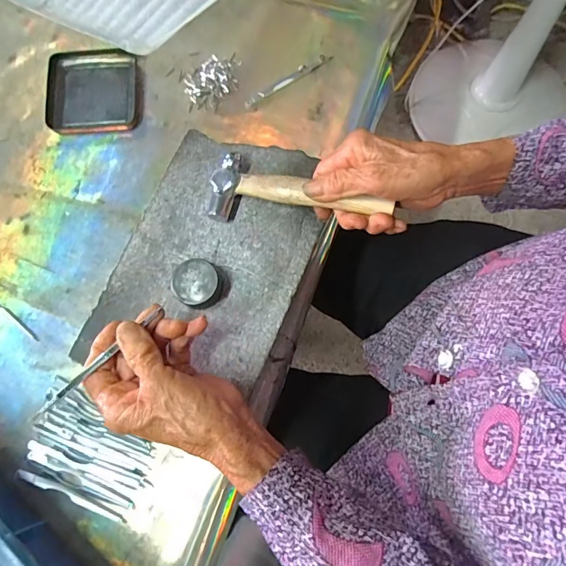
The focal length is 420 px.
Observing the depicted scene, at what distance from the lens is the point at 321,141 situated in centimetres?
45.1

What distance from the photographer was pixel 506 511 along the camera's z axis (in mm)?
224

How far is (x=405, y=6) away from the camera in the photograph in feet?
1.654

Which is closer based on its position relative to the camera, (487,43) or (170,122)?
(170,122)

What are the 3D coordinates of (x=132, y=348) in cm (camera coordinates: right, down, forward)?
(-10.1, 4.4, 28.4)

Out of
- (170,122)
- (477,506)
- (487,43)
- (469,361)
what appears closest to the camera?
(477,506)

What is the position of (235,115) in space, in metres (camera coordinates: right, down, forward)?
(-0.053, -0.187, 0.470)

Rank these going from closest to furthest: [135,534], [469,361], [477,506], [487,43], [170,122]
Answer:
[477,506] < [469,361] < [135,534] < [170,122] < [487,43]

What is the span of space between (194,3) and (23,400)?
0.446m

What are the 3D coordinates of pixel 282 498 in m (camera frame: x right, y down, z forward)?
(0.000, 0.128, 0.250)

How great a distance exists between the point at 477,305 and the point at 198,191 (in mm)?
249

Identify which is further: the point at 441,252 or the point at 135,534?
the point at 441,252

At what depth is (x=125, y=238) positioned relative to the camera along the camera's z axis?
17.19 inches

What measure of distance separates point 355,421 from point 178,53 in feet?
1.600

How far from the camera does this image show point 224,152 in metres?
0.389

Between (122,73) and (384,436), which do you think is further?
(122,73)

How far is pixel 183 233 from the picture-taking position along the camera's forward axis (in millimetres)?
370

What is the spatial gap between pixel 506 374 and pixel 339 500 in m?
0.129

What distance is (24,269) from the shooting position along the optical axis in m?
0.434

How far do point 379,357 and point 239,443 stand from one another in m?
0.197

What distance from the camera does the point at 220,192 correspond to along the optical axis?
358mm

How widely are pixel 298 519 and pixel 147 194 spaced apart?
13.53 inches

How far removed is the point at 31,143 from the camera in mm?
480
